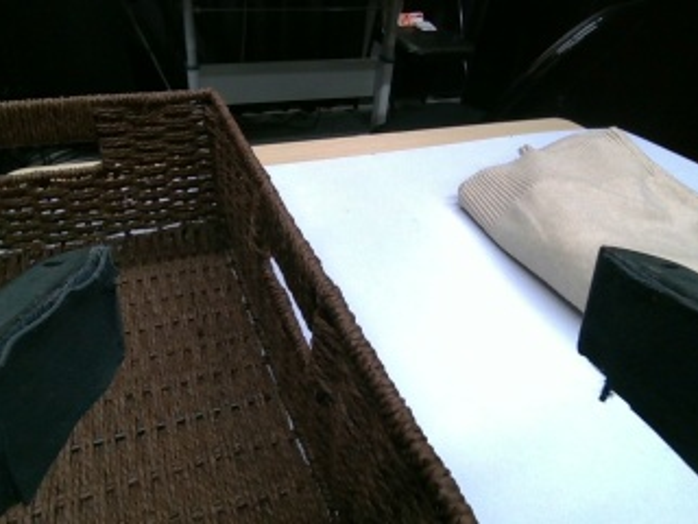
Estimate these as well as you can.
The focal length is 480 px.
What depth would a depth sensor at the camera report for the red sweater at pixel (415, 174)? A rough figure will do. Not visible.
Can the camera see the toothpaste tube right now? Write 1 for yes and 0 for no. 0
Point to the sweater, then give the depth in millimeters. (622, 206), 405 millimetres
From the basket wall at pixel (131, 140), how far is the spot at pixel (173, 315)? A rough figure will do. Roughly 132 millimetres.
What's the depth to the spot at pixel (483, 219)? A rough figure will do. Roughly 438 millimetres.
